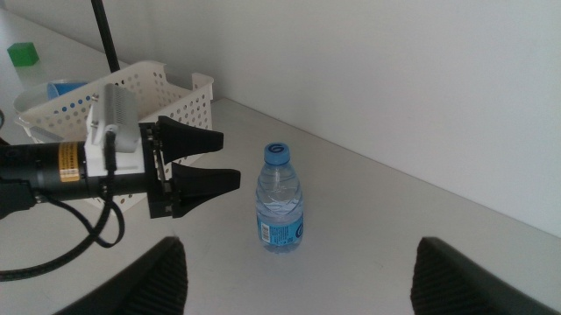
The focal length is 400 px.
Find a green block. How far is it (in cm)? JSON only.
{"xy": [24, 54], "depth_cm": 106.4}
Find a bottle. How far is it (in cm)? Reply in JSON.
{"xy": [280, 203], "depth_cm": 49.9}
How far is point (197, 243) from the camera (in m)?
0.59
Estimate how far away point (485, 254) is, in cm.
56.3
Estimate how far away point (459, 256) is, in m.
0.10
